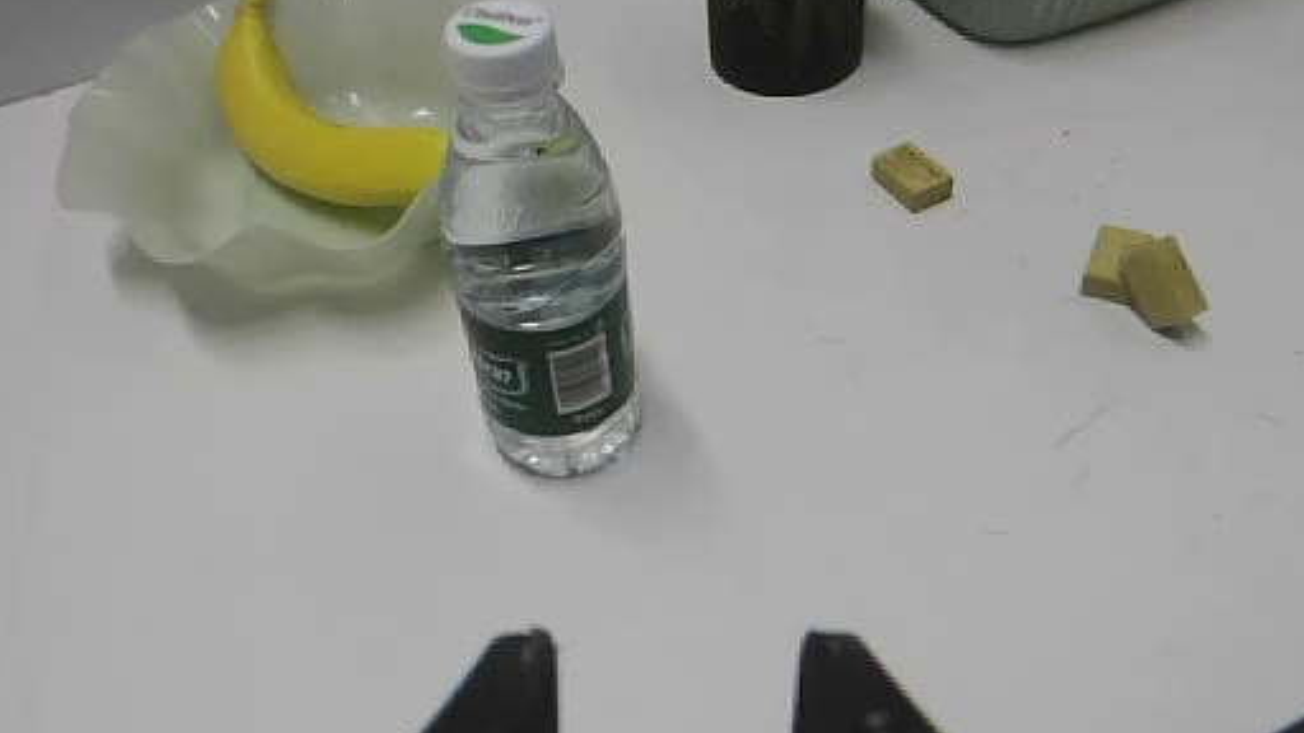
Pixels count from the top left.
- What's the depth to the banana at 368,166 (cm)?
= 53.2
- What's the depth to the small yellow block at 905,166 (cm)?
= 55.0
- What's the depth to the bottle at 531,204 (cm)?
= 37.3
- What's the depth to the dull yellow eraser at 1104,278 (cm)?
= 49.3
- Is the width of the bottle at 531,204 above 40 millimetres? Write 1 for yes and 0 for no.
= 1
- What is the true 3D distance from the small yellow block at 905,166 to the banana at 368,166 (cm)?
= 23.2
